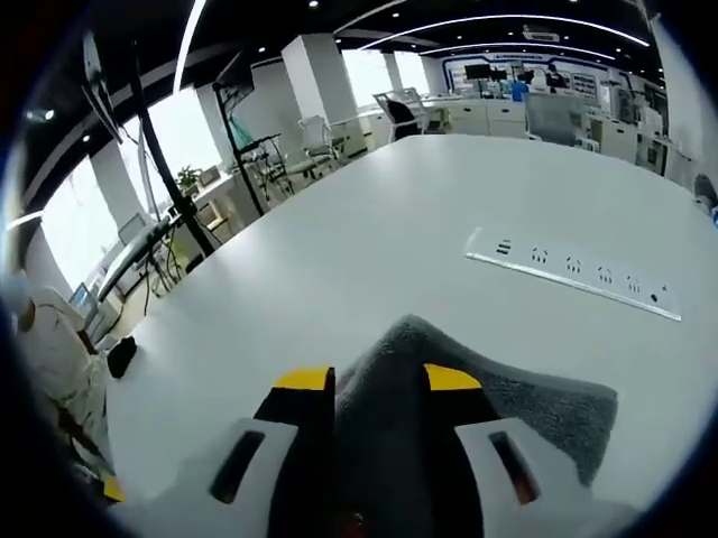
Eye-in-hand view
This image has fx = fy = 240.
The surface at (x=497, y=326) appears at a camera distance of 6.5 inches.
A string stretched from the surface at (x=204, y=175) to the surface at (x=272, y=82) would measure 112.4 inches.
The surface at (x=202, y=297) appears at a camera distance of 12.3 inches.
